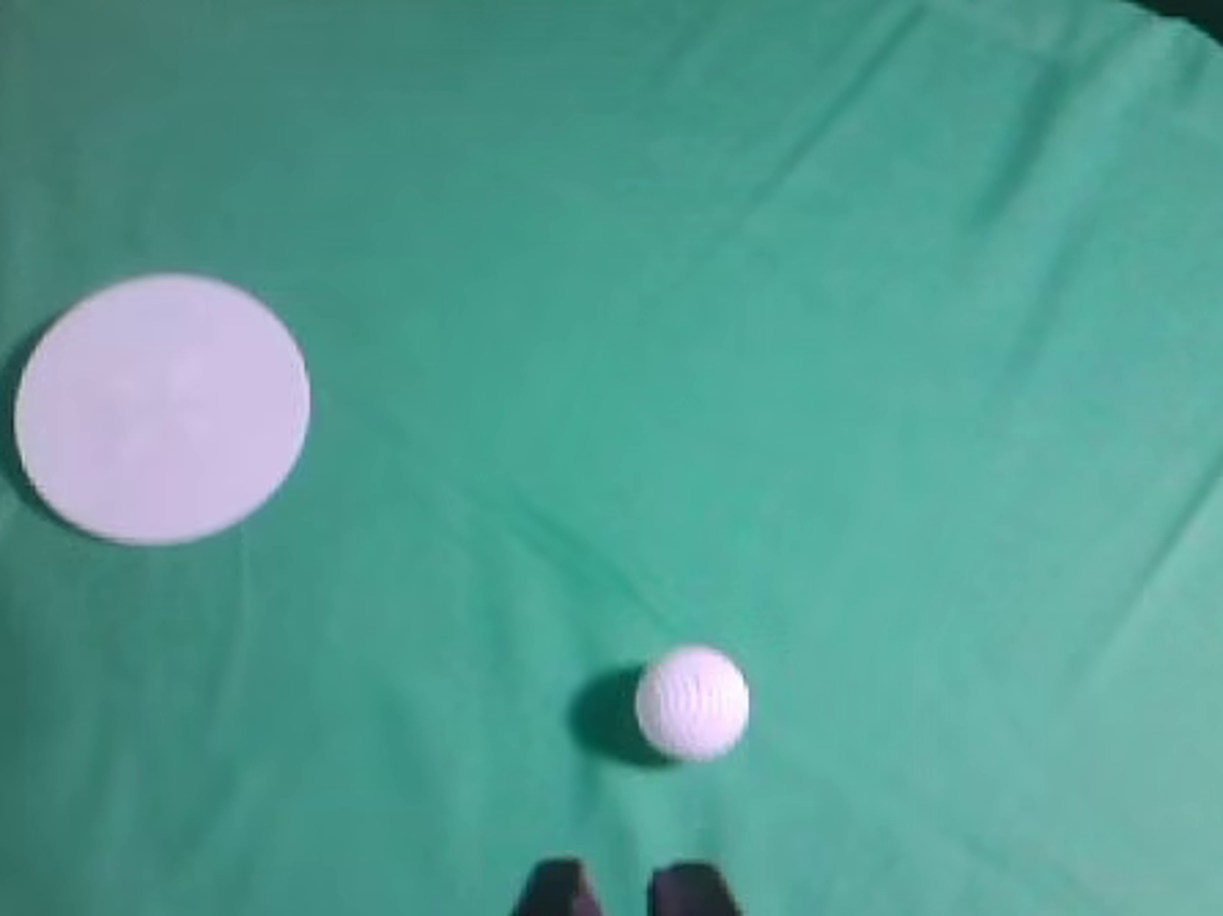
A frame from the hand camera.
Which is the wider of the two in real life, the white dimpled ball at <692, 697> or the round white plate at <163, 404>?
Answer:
The round white plate
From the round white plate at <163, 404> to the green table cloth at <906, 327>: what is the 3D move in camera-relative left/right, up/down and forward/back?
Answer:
312mm to the right / 33mm up / 1mm forward
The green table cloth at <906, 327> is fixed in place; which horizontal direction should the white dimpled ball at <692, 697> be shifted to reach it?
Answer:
Right
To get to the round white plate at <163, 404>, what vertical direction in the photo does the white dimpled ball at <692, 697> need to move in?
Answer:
Up
